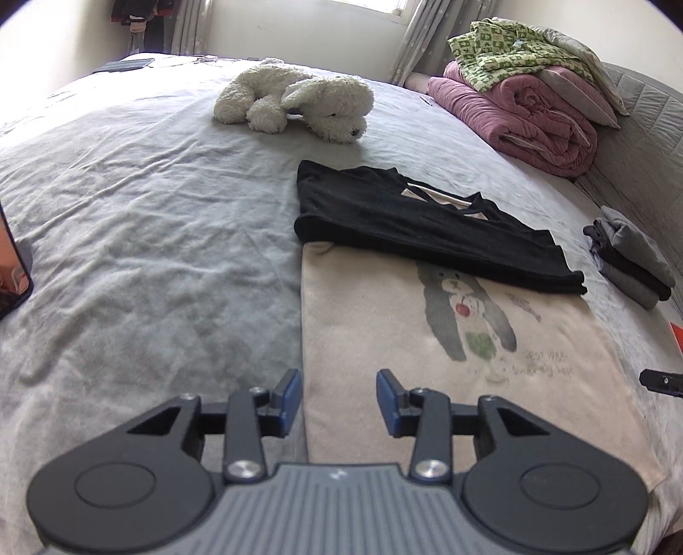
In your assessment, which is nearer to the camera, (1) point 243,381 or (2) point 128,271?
(1) point 243,381

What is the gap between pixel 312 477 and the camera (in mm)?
58

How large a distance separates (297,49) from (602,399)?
2.56 metres

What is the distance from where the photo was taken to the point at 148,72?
0.77 m

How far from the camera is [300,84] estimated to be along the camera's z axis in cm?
42.7

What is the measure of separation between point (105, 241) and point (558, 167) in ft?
4.17

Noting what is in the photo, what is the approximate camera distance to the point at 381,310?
24.3 centimetres

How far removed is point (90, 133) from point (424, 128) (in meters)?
0.77

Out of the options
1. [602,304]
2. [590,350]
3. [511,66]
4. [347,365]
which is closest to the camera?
[347,365]

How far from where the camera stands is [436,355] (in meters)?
0.23

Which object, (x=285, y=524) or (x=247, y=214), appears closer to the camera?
(x=285, y=524)

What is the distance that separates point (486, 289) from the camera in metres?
0.30

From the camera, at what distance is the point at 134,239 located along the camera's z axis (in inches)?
9.08

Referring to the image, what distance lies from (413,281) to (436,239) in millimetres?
76

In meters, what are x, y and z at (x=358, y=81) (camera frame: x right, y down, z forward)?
(0.036, -0.367, 0.442)

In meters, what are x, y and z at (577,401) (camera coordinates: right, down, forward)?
(0.228, 0.095, 0.228)

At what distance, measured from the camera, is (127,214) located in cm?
24.6

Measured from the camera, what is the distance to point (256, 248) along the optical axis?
0.26 m

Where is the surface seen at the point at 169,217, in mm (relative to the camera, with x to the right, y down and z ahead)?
(-156, -77, 260)

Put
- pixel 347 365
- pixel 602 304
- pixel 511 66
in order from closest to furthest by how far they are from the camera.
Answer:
pixel 347 365
pixel 602 304
pixel 511 66

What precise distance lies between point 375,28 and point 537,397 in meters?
2.55

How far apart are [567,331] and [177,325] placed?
38.0cm

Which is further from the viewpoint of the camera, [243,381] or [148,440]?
[243,381]
